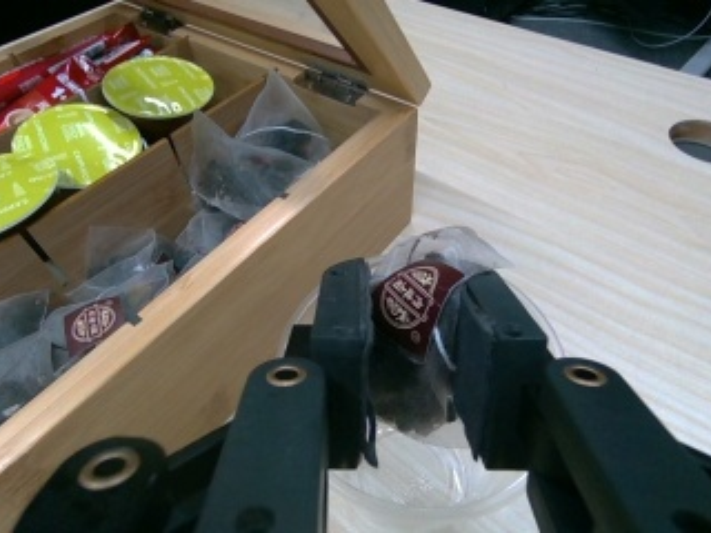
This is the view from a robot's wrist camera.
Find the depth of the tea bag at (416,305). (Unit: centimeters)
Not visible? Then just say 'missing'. 9.1
